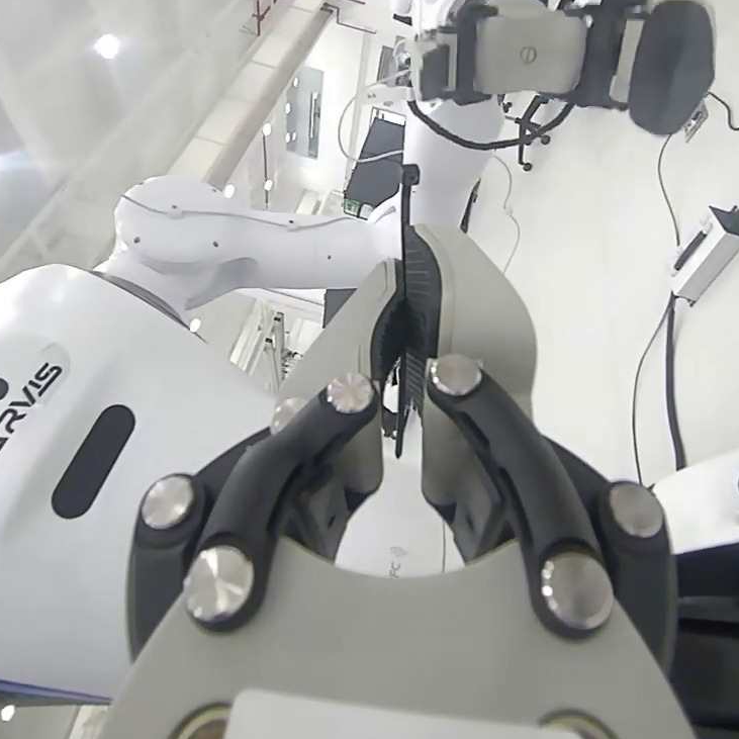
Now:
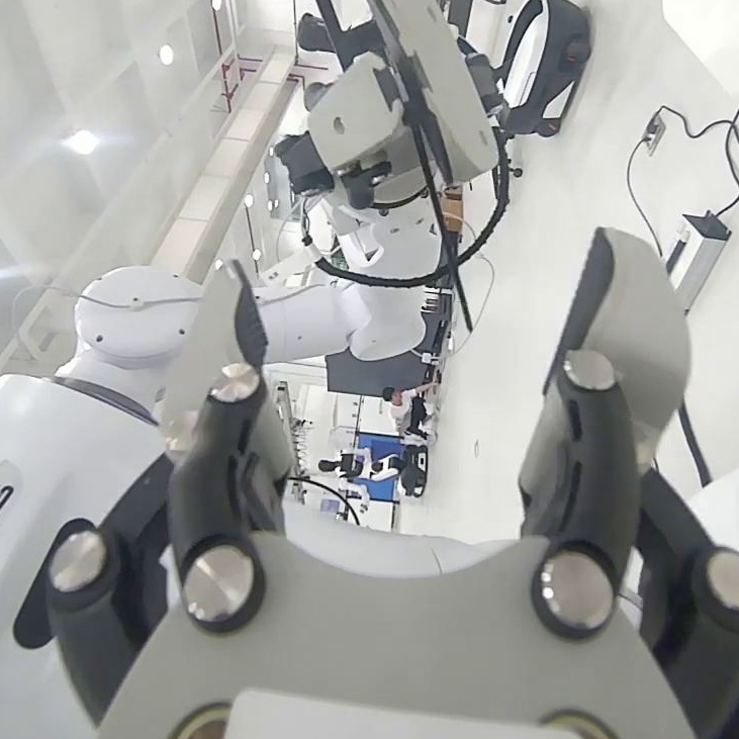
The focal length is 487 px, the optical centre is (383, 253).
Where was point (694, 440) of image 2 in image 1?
[676, 425]
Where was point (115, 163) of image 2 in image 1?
[138, 72]
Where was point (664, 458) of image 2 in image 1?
[646, 441]
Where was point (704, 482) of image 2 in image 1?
[679, 466]
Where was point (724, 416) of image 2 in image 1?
[710, 407]
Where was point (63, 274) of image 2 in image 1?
[76, 177]
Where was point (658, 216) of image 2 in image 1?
[683, 205]
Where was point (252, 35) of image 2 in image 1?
out of view
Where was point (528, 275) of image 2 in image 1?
[538, 245]
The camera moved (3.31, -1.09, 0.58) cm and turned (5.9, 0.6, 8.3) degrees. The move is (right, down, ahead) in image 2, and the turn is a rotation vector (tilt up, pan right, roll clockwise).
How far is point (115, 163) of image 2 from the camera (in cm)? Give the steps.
Same point in image 1: (138, 72)
Lens distortion: too large to triangulate
Depth ≈ 433.8 cm
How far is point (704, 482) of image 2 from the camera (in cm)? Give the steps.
Same point in image 1: (679, 466)
Lens distortion: too large to triangulate
Depth ≈ 115.3 cm
